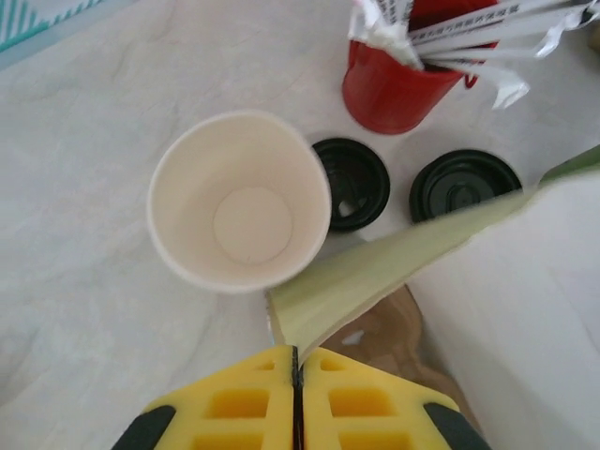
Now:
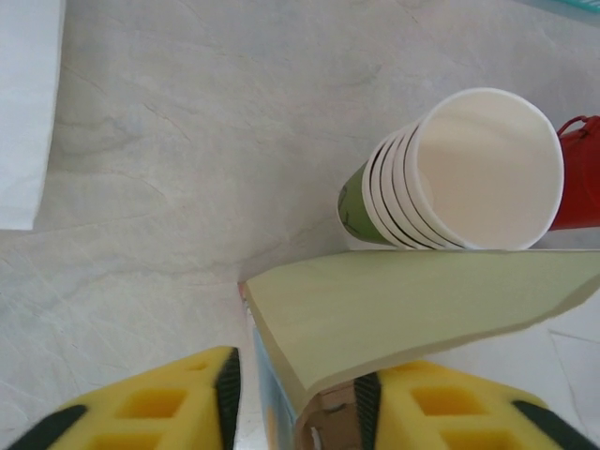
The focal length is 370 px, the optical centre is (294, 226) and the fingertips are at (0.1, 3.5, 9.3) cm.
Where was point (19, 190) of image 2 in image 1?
out of view
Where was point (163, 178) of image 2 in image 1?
[81, 345]
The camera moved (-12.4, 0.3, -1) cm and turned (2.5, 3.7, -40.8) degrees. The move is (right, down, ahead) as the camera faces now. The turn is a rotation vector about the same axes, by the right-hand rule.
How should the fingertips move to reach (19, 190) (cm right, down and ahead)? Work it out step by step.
Match in image 1: out of view, so can't triangulate
Depth by eye: about 24.2 cm
Right of the camera: about -18.3 cm
Down from the camera: about -2.4 cm
Offset = (right, down, depth) - fingertips = (-18.3, -2.4, 24.2) - (0.1, 3.5, 9.3) = (-18.4, -5.9, 14.9) cm
Between the fingers? no
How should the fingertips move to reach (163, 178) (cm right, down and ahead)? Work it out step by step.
Match in image 1: (81, 345)
Lens distortion: small
With the camera's turn undone = (81, 345) rotated by (-2.5, -3.7, 40.8) degrees = (15, 181)
Disparity in x = 15 - 163 = -148 px
Pixels from centre = 15 - 294 = -279 px
Depth = (focal length * move right - pixels from centre * move ahead) / disparity = (370 * (-12.4) - (-279) * (-1)) / (-148) = (-4588 - 279) / (-148) = -4867 / (-148) = 32.9 cm
Right of the camera = (x - centre x) * depth / focal length = (163 - 294) * 32.9 / 370 = -11.6 cm
Down from the camera = (y - centre y) * depth / focal length = (178 - 226) * 32.9 / 370 = -4.3 cm
Offset = (right, down, depth) - fingertips = (-11.6, -4.3, 32.9) - (0.1, 3.5, 9.3) = (-11.7, -7.8, 23.6) cm
Between the fingers? no
